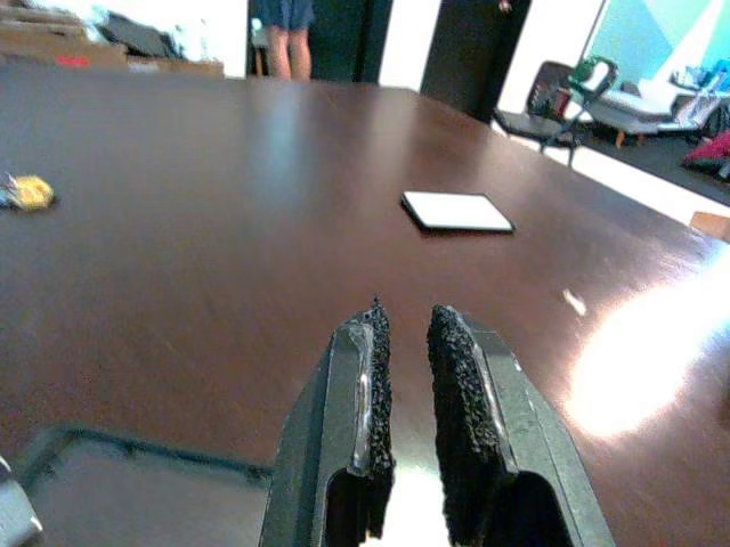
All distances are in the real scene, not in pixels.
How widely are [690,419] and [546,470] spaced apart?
0.770 ft

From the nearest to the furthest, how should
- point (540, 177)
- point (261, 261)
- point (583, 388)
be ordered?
point (583, 388), point (261, 261), point (540, 177)

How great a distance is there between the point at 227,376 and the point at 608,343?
22.8 cm

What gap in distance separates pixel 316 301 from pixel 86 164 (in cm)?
23.1

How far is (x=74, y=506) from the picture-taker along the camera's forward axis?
0.496 feet

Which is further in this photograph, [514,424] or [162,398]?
[162,398]

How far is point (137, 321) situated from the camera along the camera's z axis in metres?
0.23

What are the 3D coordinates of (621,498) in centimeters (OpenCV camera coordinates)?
(10.7, 9.8, 19.4)

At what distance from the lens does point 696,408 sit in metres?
0.25

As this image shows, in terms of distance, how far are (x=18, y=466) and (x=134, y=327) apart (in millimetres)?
76

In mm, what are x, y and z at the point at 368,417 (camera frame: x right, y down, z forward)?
(0, 24, 72)

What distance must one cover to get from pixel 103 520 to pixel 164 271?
0.14 m

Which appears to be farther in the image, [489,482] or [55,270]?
[55,270]

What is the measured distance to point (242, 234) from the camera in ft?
1.01

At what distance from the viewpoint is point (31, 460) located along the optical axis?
0.16m

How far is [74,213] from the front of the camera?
295 mm

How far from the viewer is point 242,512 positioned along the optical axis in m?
0.16

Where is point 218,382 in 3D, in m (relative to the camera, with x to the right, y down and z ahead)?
(-0.066, 0.051, 0.205)

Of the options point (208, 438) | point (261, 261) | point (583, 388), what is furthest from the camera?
point (261, 261)

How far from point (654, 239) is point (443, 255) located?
9.80 inches

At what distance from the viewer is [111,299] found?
0.776 feet

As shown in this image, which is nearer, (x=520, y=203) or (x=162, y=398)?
(x=162, y=398)

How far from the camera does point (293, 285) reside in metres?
0.27
